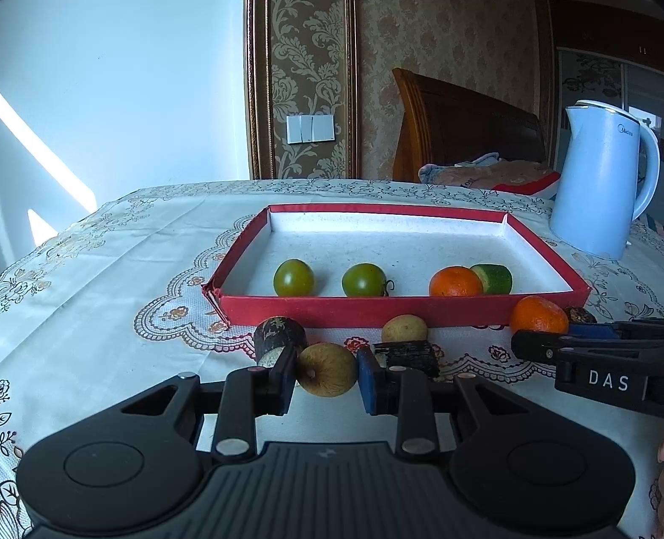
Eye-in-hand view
Depth reading at the spot at (478, 176)? Reply in plain English.
Close to 1089 mm.

Depth reading at the spot at (228, 111)? Reply in plain English.
Close to 808 mm.

Depth reading at the spot at (387, 146)? Reply in plain English.
Close to 1239 mm.

Depth reading at the spot at (551, 381)? Reply in plain English.
Close to 173 mm.

